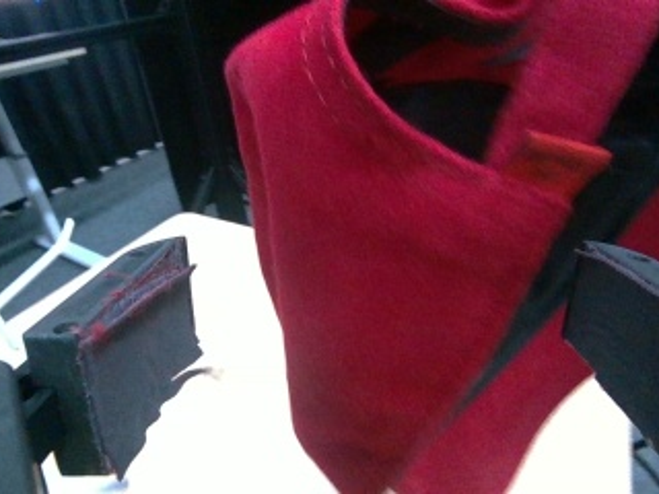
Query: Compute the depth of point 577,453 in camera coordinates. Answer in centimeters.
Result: 32.8
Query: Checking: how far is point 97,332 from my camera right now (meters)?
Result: 0.068
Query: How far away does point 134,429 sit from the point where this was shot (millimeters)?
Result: 78
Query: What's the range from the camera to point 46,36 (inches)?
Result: 43.4
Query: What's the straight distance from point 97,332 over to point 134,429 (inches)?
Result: 0.8
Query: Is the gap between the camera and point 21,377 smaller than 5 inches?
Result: yep
